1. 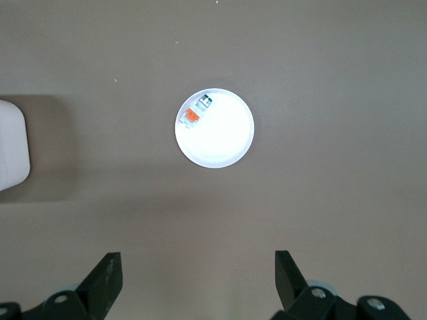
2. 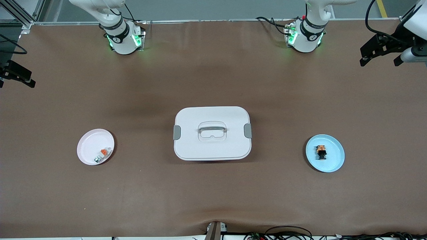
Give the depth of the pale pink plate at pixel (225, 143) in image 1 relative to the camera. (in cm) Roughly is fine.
It's about 63 centimeters away.
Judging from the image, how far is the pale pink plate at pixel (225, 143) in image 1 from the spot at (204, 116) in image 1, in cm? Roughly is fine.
roughly 8 centimeters
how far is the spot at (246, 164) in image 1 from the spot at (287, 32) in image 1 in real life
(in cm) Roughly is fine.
Looks like 32 centimeters.
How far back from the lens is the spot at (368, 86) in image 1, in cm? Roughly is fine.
Estimated at 62 centimeters.
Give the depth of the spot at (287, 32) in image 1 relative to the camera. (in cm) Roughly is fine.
Its depth is about 60 centimeters.
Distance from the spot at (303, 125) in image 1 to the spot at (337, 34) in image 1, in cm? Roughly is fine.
I'd say 22 centimeters.
